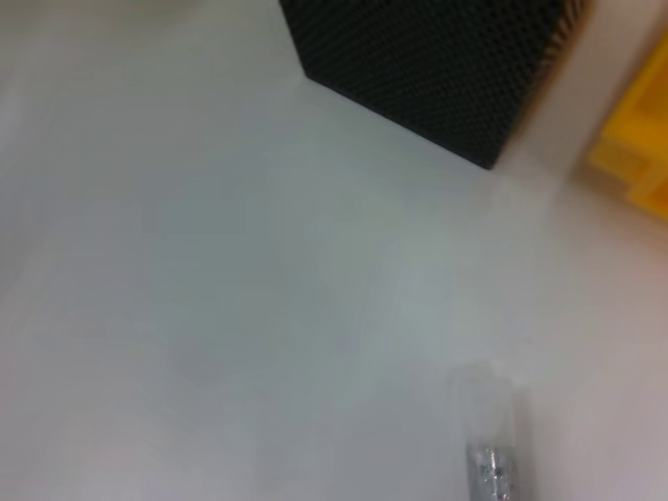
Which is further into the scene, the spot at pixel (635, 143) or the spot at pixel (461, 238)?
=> The spot at pixel (461, 238)
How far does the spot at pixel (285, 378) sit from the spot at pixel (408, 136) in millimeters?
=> Approx. 89 mm
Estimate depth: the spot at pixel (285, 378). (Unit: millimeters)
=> Approx. 202 mm
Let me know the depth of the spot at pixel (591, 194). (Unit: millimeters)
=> Approx. 201 mm
